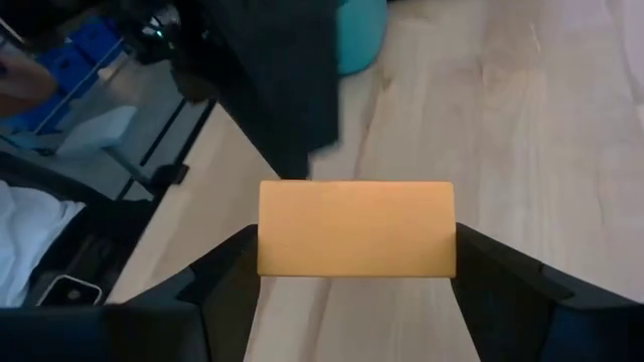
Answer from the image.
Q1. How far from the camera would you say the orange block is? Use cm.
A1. 9.6 centimeters.

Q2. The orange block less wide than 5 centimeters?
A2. Yes.

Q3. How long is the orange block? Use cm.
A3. 5.8 centimeters.

